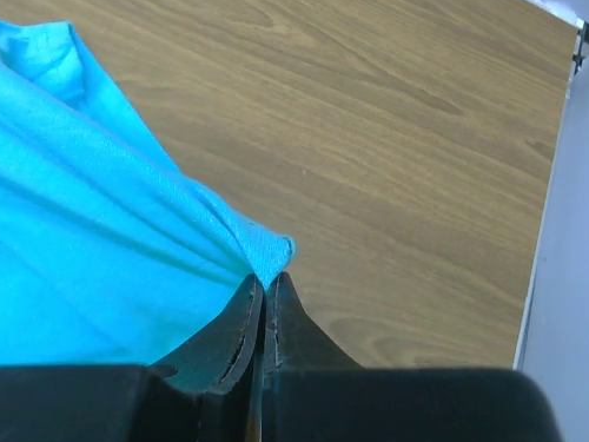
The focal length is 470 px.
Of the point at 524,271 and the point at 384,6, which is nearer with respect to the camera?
the point at 524,271

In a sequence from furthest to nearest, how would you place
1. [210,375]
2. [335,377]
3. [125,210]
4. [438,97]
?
[438,97], [125,210], [210,375], [335,377]

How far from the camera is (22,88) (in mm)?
211

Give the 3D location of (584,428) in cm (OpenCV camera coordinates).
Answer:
(14.6, 10.5, 23.4)

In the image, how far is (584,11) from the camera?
14.81 inches

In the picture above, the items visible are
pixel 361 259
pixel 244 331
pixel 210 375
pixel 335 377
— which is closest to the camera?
pixel 335 377

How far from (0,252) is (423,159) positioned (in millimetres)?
235

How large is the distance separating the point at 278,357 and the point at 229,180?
0.18 meters

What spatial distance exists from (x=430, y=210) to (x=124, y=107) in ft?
0.59

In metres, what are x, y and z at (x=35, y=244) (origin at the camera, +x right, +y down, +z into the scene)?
(-0.119, 0.011, 0.211)

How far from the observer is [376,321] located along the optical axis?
0.25m

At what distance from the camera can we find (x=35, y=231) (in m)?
0.21

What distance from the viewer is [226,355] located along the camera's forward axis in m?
0.08

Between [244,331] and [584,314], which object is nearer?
[244,331]

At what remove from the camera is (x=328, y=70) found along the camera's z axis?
0.962 feet

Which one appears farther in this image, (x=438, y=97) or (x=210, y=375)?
(x=438, y=97)

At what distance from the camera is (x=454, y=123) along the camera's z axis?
304 millimetres

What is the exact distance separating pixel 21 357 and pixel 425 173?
235 mm

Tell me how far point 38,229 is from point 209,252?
0.265 feet

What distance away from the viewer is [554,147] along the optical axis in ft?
1.05

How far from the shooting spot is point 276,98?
10.90 inches

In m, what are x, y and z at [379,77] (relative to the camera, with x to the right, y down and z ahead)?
(0.055, -0.093, 0.302)

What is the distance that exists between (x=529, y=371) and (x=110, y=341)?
0.23m
